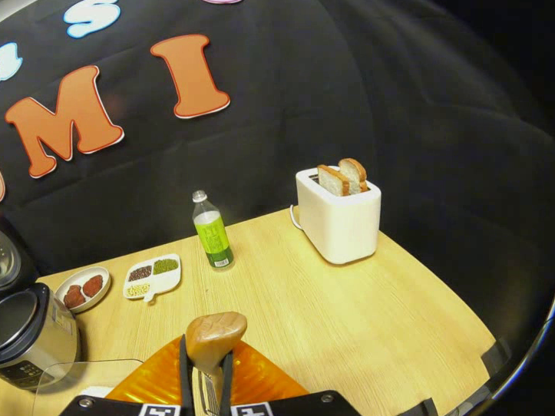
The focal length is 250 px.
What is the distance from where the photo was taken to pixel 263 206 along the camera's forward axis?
846 mm

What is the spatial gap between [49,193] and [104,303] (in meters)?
0.49

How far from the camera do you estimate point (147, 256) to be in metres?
0.66

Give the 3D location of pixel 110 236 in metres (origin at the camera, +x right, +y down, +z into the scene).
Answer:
(-0.568, 0.104, 0.694)

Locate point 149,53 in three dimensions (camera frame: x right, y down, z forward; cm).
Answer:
(-32.6, -55.1, 52.9)

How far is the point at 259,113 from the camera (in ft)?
2.36

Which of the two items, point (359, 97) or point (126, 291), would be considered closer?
point (126, 291)

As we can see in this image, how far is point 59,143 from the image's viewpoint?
0.52 m

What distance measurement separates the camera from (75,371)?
0.725 ft

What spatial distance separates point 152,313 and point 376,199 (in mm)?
520

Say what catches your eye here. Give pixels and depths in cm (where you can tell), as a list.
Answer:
- cooker [25,338]: 16.5 cm
- divided dish [153,275]: 54.0 cm
- clear container [61,388]
- wooden spoon [216,333]: 9.1 cm
- green bottle [212,235]: 50.5 cm
- white toaster [338,216]: 43.8 cm

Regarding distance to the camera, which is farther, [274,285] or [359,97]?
[359,97]

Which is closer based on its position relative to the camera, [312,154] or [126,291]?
[126,291]

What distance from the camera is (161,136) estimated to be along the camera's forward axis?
0.65 meters

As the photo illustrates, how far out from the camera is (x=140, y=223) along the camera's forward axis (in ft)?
2.37

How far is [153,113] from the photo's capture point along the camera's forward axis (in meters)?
0.61

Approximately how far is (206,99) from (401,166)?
2.244 feet

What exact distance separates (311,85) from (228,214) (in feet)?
1.92
